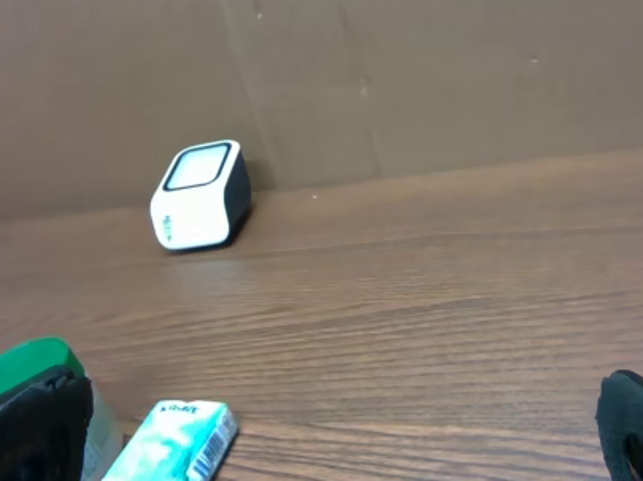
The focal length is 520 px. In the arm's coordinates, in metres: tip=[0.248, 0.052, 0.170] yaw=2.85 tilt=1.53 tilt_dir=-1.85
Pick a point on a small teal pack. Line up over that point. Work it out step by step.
Small teal pack: pixel (172, 443)
Going straight down, the gripper lands: below the picture
Gap right in the picture ~ -0.146 m
Gap up in the picture ~ 0.137 m
Picture right, in the arm's axes = (cos(yaw), sin(yaw)) = (cos(2.85), sin(2.85)) = (-0.958, 0.287)
Picture up, in the arm's axes = (-sin(yaw), cos(yaw)) = (-0.287, -0.958)
Move = gap right * picture right + gap up * picture up = -0.146 * (-0.958, 0.287) + 0.137 * (-0.287, -0.958) = (0.101, -0.173) m
Target = tip + move = (0.248, 0.052) + (0.101, -0.173) = (0.349, -0.121) m
Distance to move = sqrt(0.101**2 + (-0.173)**2) = 0.200 m
Lined up already (within 0.02 m)? 0.200 >= 0.02, so no
